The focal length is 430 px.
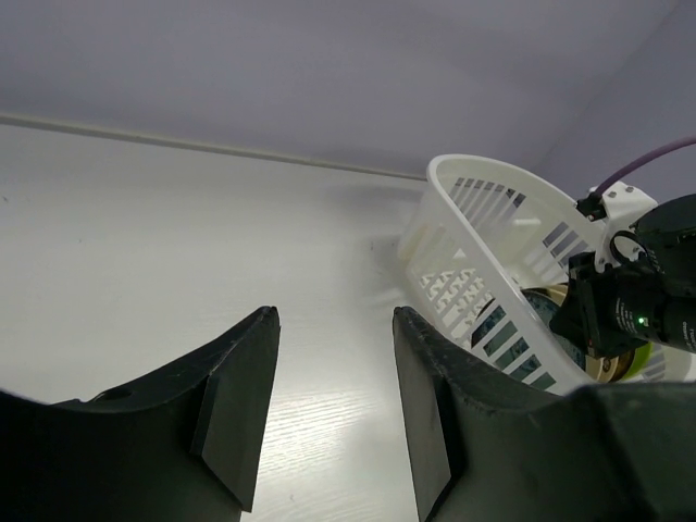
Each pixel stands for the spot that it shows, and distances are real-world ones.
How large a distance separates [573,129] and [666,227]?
28.27 inches

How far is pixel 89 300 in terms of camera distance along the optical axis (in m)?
0.42

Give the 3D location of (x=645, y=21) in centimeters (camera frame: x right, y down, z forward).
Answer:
(52.6, -44.0, 75.4)

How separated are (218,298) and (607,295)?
0.39 metres

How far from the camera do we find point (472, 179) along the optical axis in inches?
26.38

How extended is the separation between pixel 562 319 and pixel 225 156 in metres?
0.53

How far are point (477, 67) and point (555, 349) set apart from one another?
1.739 feet

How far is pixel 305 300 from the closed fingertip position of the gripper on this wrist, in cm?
38.8

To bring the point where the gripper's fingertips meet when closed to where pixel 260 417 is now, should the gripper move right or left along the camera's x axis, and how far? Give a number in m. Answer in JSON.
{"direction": "left", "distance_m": 0.020}

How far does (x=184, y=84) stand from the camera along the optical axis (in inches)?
23.54

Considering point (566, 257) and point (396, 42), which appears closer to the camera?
point (396, 42)

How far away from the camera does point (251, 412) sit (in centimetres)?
11.1

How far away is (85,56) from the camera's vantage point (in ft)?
1.75

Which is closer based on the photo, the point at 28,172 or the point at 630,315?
the point at 630,315

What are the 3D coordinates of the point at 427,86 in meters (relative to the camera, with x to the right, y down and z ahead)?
(0.132, -0.310, 0.728)

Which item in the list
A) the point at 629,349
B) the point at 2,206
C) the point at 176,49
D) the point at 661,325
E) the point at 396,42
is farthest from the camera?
the point at 396,42

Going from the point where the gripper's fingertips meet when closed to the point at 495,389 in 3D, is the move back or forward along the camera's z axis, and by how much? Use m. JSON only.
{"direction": "back", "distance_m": 0.075}

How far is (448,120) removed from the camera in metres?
0.80

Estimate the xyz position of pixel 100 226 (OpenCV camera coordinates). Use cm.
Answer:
(-28.8, -4.7, 48.5)

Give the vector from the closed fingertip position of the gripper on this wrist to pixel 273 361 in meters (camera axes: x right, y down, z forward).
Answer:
(-0.020, 0.015, -0.009)

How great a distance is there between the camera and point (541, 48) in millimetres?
736

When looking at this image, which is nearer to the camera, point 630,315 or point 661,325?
point 661,325

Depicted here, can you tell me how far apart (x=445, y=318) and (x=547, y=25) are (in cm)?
52.7

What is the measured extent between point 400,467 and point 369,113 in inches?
21.93

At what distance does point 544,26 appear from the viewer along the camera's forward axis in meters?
0.70

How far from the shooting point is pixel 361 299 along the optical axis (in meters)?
0.57

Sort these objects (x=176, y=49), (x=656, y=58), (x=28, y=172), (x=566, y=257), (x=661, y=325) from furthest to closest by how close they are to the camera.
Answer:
(x=656, y=58) → (x=566, y=257) → (x=176, y=49) → (x=28, y=172) → (x=661, y=325)
